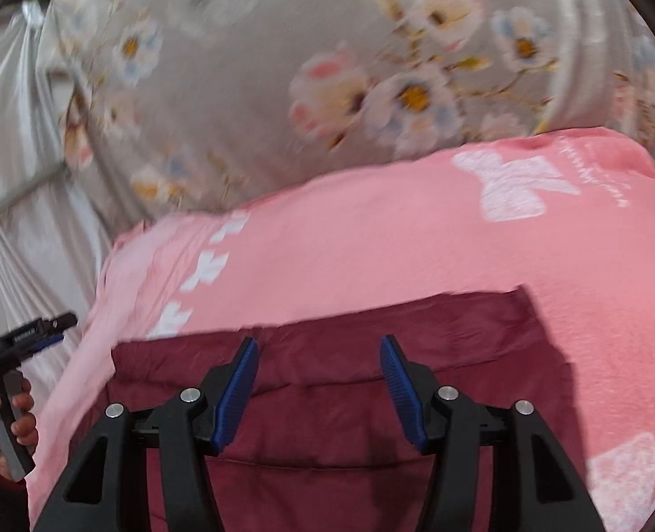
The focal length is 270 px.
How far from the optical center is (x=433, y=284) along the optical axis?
11.46 inches

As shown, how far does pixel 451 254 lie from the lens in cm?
31.7

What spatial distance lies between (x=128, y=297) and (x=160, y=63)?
0.540m

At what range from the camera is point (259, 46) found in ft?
1.243

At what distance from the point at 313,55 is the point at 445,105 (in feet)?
0.928

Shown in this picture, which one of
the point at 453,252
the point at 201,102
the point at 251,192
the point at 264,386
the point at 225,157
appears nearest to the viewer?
the point at 264,386

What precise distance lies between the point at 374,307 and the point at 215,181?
0.546 m

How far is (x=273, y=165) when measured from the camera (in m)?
0.595

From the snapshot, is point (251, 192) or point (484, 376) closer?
point (484, 376)

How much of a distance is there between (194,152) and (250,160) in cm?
14.8

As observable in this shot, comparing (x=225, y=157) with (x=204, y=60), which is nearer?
(x=204, y=60)

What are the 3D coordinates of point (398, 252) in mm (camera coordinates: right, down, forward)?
(95, -18, 360)

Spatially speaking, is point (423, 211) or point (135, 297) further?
point (135, 297)

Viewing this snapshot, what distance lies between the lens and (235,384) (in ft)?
0.271

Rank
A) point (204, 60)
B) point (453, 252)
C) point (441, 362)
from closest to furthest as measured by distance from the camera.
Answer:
point (441, 362), point (453, 252), point (204, 60)

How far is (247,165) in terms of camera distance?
596mm

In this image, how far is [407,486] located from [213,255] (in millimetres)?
541

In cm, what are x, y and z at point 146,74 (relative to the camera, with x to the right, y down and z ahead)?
(-40.5, -44.0, 40.3)

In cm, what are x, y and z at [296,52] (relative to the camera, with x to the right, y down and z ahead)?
(-5.4, -39.5, 39.0)

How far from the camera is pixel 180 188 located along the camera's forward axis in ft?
2.160

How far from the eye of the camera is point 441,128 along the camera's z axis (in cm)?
50.4

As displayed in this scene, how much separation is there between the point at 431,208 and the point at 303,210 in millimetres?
253

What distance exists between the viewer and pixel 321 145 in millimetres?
554
